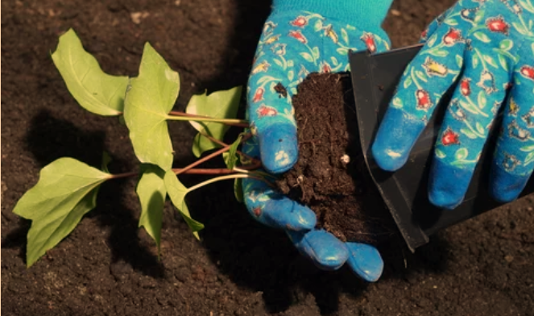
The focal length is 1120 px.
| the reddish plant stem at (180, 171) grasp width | 3 mm |
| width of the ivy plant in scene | 130 mm |
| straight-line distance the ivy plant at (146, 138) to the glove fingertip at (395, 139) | 132 mm |
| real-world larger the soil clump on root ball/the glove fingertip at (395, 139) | the soil clump on root ball |
